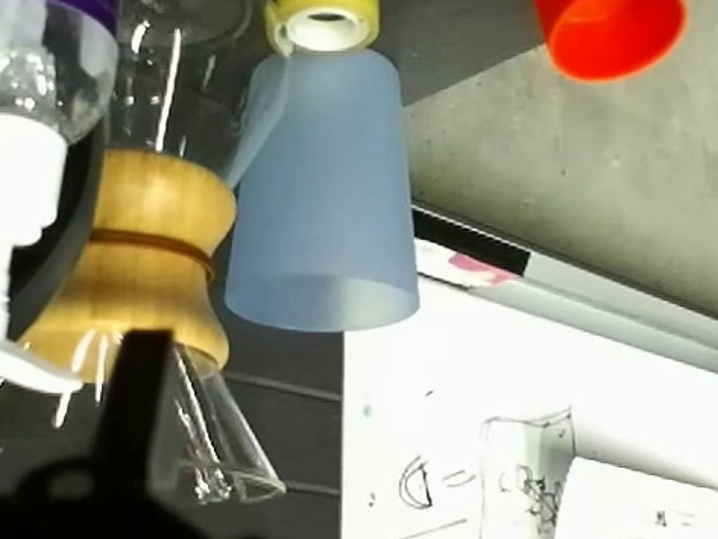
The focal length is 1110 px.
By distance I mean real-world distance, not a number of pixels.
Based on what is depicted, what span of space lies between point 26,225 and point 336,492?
34.0cm

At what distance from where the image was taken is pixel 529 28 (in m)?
0.496

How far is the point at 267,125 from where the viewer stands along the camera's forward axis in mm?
461

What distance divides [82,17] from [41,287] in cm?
6.9

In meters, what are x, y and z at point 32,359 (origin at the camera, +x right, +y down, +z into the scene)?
(-0.074, 0.020, 0.246)

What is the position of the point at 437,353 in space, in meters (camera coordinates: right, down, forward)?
(0.058, 0.063, 0.848)

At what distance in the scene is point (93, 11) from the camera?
0.255 metres

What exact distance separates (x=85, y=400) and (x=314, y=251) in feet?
0.415

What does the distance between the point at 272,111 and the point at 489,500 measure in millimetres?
473

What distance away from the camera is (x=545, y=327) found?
945 millimetres

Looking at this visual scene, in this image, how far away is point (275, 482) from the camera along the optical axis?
1.370 ft

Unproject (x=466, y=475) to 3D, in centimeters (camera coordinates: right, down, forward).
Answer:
(7.9, 15.3, 83.7)

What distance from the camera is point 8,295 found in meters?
0.263

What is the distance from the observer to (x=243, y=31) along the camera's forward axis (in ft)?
1.521

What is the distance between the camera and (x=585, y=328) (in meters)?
0.978

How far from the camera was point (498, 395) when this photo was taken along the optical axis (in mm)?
885
